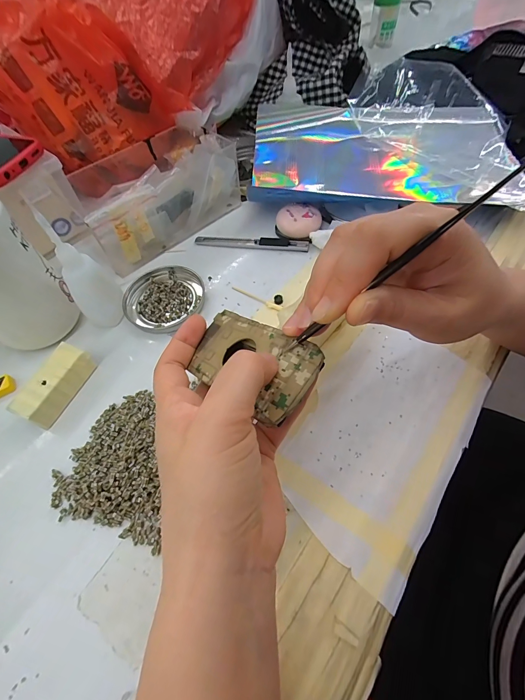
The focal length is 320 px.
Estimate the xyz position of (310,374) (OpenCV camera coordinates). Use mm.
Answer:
(24, 12, 163)

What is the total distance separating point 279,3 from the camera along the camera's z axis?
1.347ft

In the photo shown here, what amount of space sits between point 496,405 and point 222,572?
1.656ft

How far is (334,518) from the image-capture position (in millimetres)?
213

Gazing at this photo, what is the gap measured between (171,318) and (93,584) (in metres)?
0.21

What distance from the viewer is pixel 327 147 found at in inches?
16.38

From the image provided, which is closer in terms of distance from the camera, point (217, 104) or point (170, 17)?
point (170, 17)

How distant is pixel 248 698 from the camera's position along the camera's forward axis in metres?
0.12

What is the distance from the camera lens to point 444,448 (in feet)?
0.78

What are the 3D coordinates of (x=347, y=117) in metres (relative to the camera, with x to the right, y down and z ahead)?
(0.111, -0.303, 0.422)

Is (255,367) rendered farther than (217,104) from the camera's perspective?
No

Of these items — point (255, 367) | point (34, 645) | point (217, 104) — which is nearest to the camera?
point (255, 367)

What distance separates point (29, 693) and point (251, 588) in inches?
6.56

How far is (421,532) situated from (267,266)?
26.3 cm

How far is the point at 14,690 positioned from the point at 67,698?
0.105ft

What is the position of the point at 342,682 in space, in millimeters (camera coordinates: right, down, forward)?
(42, 177, 172)

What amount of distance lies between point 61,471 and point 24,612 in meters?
0.08

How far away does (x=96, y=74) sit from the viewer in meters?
0.33

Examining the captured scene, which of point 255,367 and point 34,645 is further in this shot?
point 34,645

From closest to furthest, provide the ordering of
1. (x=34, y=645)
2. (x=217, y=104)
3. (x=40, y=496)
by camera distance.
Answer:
(x=34, y=645), (x=40, y=496), (x=217, y=104)

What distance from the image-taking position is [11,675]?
0.19 metres

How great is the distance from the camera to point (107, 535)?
0.22 metres

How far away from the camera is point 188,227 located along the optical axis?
0.37m
